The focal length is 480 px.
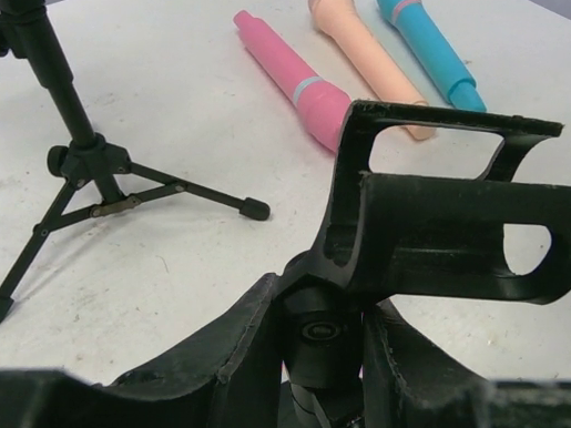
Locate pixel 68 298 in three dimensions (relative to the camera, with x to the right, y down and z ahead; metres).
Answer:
(-0.145, 0.058, 0.338)

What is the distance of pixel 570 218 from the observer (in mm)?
83

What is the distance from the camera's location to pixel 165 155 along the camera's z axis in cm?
42.6

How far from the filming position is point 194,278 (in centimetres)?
34.4

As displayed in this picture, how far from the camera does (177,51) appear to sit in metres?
0.53

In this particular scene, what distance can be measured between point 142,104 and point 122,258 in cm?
17.8

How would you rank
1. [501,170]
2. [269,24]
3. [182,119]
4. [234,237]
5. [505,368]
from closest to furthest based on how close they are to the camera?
[501,170]
[505,368]
[234,237]
[182,119]
[269,24]

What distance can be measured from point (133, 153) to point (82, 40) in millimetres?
200

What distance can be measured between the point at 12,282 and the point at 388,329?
0.30 meters

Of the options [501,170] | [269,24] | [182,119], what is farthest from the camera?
[269,24]

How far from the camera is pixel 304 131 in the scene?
17.38 inches

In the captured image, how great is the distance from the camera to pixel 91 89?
49.1 centimetres

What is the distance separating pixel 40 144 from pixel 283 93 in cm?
22.0

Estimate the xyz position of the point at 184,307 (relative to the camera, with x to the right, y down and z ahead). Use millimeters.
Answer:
(-67, 63, 330)

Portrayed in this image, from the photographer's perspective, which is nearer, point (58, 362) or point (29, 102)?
point (58, 362)

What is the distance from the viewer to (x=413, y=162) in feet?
1.35

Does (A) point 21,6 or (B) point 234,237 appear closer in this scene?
(A) point 21,6

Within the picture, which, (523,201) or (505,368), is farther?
(505,368)

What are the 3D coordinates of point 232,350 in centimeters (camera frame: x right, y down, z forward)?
(-0.9, 2.5, 8.8)

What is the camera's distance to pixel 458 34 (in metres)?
0.54

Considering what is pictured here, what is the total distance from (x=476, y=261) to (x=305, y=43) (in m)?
0.48

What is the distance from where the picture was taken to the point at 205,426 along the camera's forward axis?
2.31 inches

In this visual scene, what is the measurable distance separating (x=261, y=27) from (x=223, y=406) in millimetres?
490
